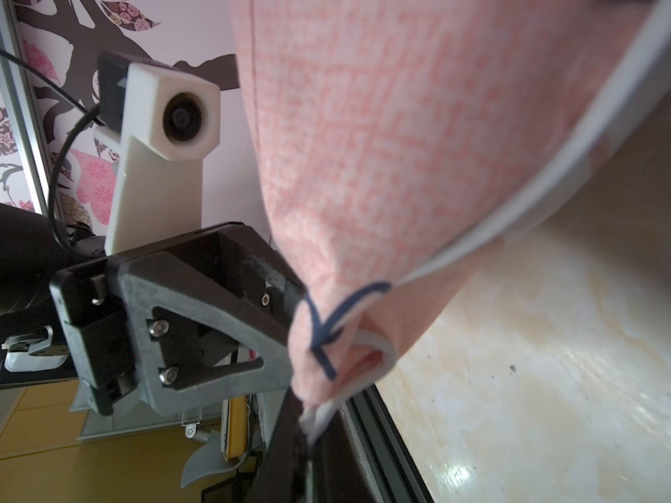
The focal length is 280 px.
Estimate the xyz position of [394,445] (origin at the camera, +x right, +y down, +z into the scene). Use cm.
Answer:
(4.8, 15.0, 24.2)

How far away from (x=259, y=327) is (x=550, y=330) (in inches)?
5.34

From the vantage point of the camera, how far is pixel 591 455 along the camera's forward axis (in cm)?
12.9

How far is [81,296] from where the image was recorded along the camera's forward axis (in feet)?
0.36

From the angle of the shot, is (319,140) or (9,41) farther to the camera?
(9,41)

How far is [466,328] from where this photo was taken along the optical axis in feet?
0.61

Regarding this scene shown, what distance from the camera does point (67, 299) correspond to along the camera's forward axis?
106 millimetres

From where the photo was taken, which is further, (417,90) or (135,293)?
(135,293)

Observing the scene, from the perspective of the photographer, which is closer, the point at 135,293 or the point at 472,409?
the point at 135,293

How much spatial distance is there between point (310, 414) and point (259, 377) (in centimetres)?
4.2

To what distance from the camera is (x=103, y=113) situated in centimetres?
12.2

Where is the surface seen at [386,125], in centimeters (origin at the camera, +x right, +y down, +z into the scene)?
(0.8, -1.9, 4.6)

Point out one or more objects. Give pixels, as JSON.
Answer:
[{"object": "white piping", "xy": [579, 135]}]

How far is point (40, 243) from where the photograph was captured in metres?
0.14

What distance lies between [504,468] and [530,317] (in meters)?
0.08

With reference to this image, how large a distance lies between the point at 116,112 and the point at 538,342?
223mm

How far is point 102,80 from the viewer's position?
0.12 m

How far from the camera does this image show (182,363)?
0.12 meters
